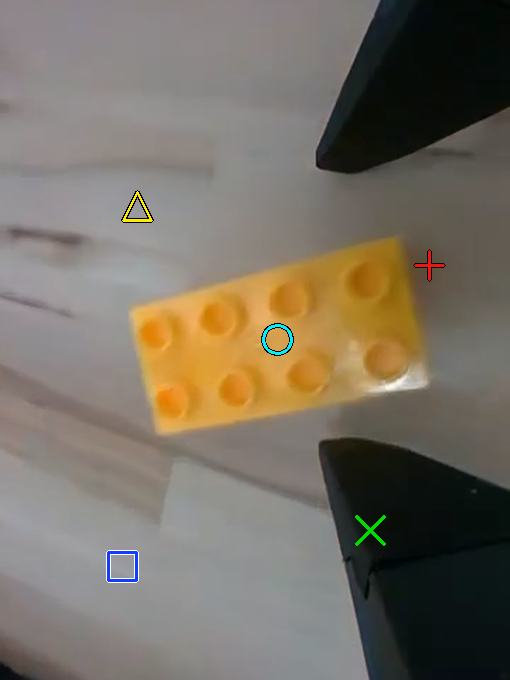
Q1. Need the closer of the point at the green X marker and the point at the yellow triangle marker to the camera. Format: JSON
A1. {"value": "point at the green X marker"}

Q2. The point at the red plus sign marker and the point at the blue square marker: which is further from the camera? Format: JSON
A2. {"value": "point at the blue square marker"}

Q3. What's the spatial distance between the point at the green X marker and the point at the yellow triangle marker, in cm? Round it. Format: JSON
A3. {"value_cm": 10}

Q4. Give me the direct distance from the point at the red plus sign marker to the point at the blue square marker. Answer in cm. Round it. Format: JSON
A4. {"value_cm": 12}

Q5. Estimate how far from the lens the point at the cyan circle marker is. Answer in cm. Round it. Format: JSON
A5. {"value_cm": 10}

